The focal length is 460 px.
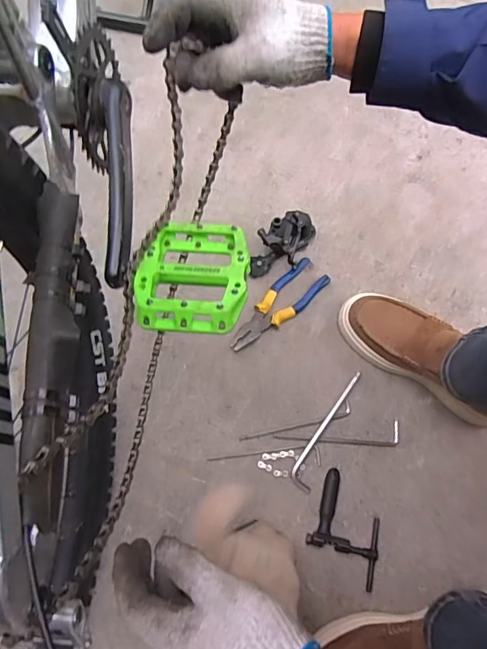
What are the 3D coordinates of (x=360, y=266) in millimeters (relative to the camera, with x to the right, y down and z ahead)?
(197, -97, 769)

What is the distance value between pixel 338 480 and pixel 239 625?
350 millimetres

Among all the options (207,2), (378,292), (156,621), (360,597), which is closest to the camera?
(156,621)

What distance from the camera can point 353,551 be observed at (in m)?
0.621

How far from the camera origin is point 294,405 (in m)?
0.691

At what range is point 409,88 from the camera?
41.3 centimetres

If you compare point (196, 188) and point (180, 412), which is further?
point (196, 188)

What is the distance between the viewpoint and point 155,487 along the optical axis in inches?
25.45

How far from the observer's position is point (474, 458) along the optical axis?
2.192 feet

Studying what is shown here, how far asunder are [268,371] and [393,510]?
263mm

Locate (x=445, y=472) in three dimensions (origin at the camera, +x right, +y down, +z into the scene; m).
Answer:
(0.292, 0.215, 0.663)

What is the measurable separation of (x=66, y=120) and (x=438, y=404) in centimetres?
62.2

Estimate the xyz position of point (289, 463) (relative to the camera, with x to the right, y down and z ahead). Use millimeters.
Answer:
(67, 201, 661)

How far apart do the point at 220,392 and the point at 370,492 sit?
26.1 centimetres

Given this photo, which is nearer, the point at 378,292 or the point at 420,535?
the point at 420,535

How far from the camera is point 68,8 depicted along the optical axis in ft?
1.419

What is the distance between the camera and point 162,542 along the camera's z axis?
0.374 m

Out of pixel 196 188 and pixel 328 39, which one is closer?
pixel 328 39

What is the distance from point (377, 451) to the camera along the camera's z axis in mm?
674

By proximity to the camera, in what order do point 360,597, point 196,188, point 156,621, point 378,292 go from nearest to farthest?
point 156,621, point 360,597, point 378,292, point 196,188

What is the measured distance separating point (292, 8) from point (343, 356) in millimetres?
474

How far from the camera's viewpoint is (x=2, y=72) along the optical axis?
38.7cm

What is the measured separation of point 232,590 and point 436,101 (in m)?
0.445
